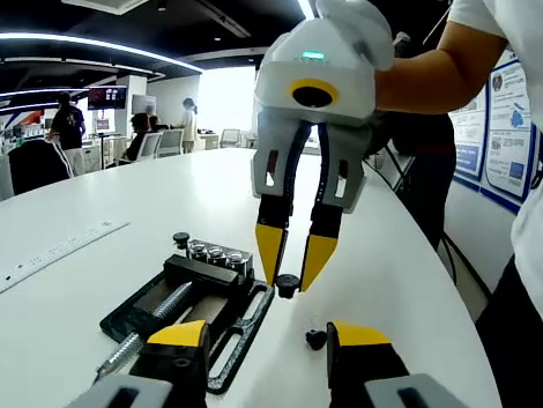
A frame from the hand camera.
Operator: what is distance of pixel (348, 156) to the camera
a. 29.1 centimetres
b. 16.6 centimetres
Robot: b
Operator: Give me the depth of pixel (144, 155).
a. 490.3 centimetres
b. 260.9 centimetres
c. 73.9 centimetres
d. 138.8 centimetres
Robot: b
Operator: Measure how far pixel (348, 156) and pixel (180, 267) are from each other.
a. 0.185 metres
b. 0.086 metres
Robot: a
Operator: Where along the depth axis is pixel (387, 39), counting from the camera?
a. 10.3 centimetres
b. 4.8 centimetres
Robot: a
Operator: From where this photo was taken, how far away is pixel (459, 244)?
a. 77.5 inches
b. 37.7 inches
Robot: a
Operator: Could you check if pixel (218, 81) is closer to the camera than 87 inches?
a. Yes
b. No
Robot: b
